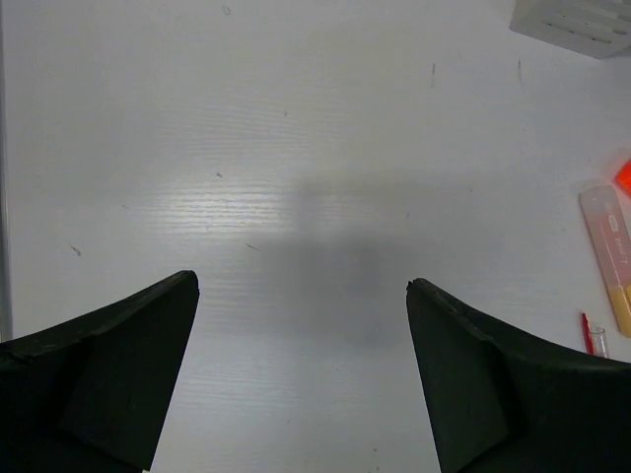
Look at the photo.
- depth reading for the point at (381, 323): 290 millimeters
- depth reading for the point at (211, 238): 282 millimeters
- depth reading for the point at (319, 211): 283 millimeters
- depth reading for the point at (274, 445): 294 millimeters
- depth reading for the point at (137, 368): 102 millimeters
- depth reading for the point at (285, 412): 293 millimeters
